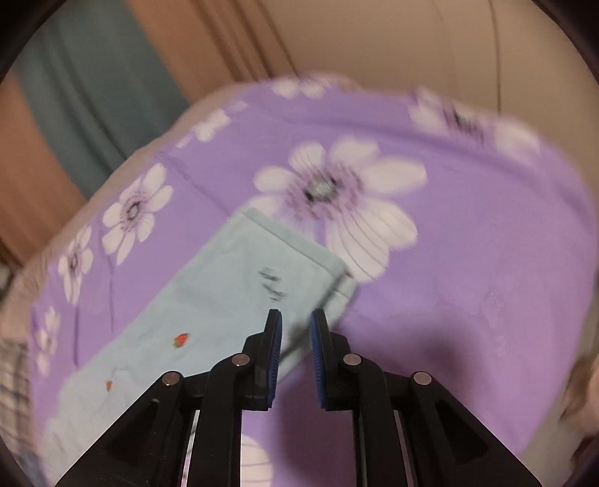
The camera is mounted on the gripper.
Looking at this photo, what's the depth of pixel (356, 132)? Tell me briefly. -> The camera sees pixel (356, 132) at a depth of 28.2 cm.
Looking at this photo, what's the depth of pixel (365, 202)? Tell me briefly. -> The camera sees pixel (365, 202) at a depth of 20.2 cm.
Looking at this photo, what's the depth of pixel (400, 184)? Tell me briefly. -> The camera sees pixel (400, 184) at a depth of 19.8 cm.
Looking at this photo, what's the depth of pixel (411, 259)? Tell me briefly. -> The camera sees pixel (411, 259) at a depth of 15.4 cm.
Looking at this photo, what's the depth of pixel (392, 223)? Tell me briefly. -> The camera sees pixel (392, 223) at a depth of 17.8 cm.
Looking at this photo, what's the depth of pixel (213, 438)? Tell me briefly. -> The camera sees pixel (213, 438) at a depth of 4.2 cm.
